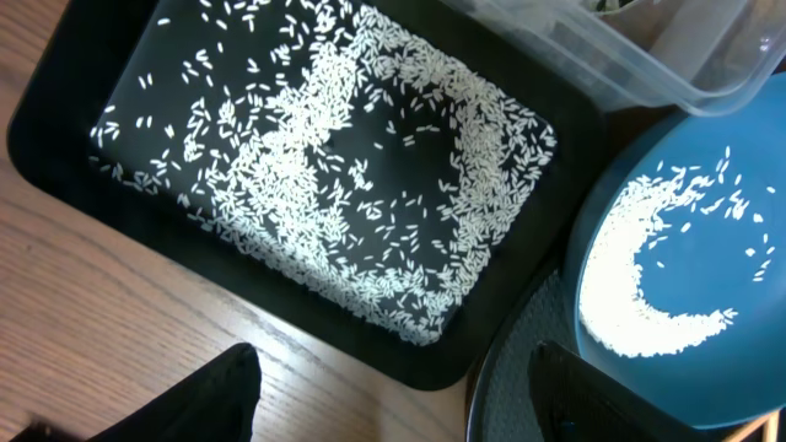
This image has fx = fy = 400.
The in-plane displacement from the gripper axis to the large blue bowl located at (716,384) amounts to 218 mm right and 145 mm down.
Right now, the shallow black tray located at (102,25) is 239 mm from the gripper tips.
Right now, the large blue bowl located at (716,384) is 289 mm from the gripper tips.
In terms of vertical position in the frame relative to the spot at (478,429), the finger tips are further up.
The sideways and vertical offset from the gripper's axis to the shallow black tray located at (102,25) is 157 mm left and 74 mm up.
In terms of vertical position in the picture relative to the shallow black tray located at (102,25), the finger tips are further down.
